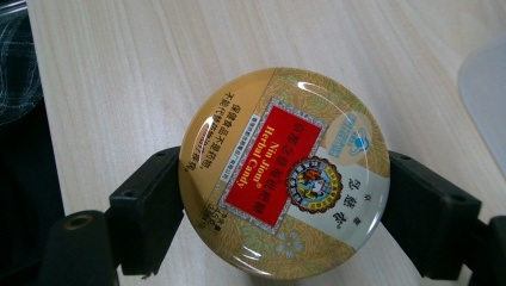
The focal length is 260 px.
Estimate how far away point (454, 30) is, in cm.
14.9
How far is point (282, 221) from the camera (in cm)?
8.0
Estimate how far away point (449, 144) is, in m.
0.14
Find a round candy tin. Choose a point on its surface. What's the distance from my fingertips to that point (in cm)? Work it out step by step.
Where the fingertips would meet: pixel (272, 162), depth ≈ 11.2 cm
Round candy tin: pixel (285, 163), depth ≈ 8.1 cm
Ahead = object depth - fingertip depth = 8.1 - 11.2 = -3.1 cm
Right of the fingertips ≈ 0.2 cm
Down from the fingertips ≈ -0.2 cm
Total distance = √(ahead² + right² + down²) = √((-3.1)² + 0.2² + (-0.2)²) = 3.1 cm
